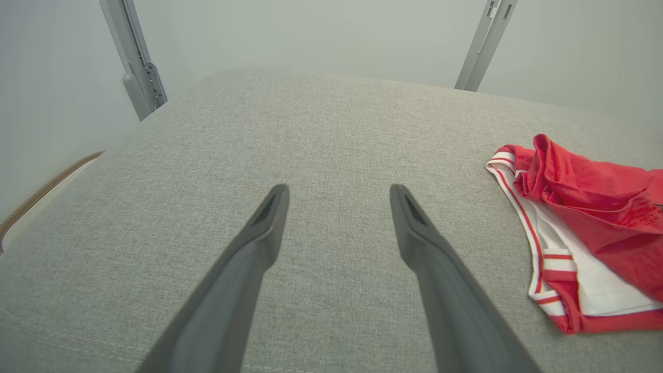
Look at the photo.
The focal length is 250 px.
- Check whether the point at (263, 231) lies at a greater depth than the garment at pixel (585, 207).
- No
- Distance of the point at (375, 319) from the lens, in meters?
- Depth: 0.173 meters.
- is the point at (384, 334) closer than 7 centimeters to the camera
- No
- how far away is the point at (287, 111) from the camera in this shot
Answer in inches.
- It's about 13.3 inches away.
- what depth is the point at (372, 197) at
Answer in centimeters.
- Close to 23.5 centimeters.
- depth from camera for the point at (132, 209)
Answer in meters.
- 0.211 meters or so.
